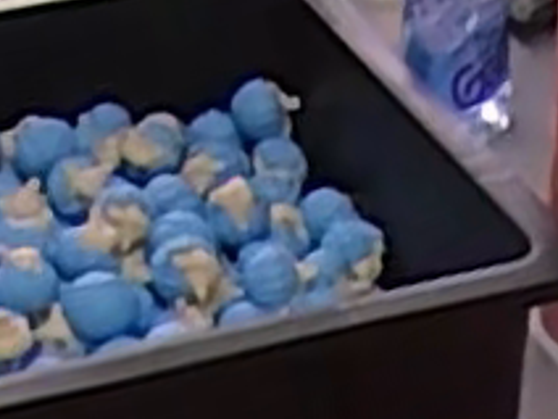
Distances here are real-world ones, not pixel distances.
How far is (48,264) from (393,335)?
0.170 metres

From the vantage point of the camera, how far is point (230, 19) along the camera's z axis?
801mm

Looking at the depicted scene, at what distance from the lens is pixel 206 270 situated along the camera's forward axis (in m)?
0.675

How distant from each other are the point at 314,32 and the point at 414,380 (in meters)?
0.255

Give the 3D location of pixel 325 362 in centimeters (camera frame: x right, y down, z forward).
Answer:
(1.6, 5.2, 57.8)

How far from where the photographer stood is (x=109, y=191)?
0.730 m

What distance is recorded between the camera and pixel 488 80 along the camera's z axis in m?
0.830

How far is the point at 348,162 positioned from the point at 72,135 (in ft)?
0.441

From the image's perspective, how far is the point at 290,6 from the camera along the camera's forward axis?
2.619ft

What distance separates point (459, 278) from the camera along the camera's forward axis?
585 mm

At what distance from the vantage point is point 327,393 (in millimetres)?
588

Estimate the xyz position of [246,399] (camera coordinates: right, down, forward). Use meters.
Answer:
(-0.011, 0.065, 0.588)

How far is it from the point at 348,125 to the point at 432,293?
0.239 metres

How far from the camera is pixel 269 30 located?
2.622 feet

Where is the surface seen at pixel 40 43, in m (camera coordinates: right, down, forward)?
(-0.110, -0.076, 0.788)

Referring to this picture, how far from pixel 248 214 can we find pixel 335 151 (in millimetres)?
101

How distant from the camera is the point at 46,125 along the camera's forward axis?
0.758 m
